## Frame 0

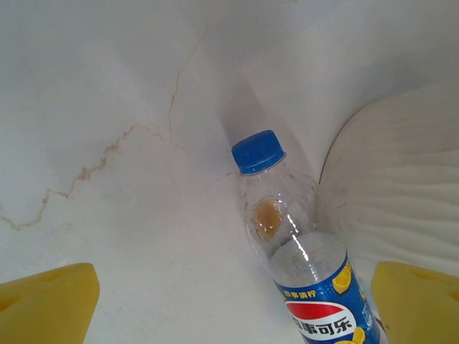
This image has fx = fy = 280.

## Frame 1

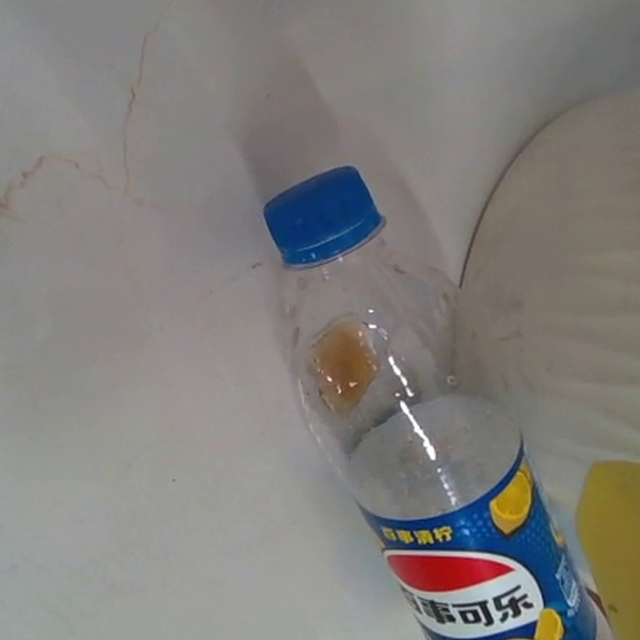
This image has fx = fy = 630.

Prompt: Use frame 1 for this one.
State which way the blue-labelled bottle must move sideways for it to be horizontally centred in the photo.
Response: left

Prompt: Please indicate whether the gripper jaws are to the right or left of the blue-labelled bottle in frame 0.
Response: left

